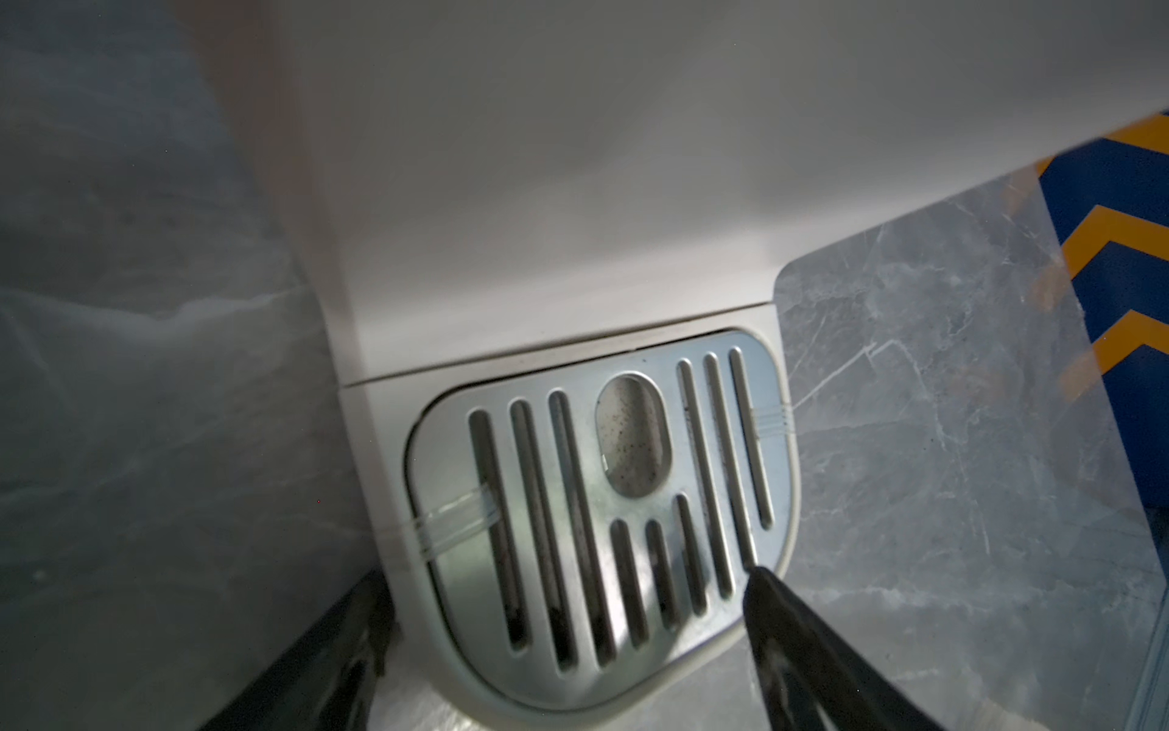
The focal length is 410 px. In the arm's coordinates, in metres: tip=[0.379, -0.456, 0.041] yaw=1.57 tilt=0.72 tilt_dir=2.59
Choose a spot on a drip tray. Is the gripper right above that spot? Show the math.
Drip tray: pixel (550, 437)
Where the gripper would land: (572, 590)
Error right in the picture ≈ -0.009 m
Error up in the picture ≈ 0.034 m
Picture right, in the arm's axes = (cos(yaw), sin(yaw)) = (cos(1.57), sin(1.57)) = (0.001, 1.000)
Picture up, in the arm's axes = (-sin(yaw), cos(yaw)) = (-1.000, 0.001)
Move = error right × picture right + error up × picture up = -0.009 × (0.001, 1.000) + 0.034 × (-1.000, 0.001) = (-0.034, -0.009) m
Goal = tip + move = (0.379, -0.456) + (-0.034, -0.009) = (0.345, -0.465) m
Length of the move = √((-0.034)² + (-0.009)²) = 0.035 m
Lined up (within 0.02 m)? 0.035 ≥ 0.02, so no
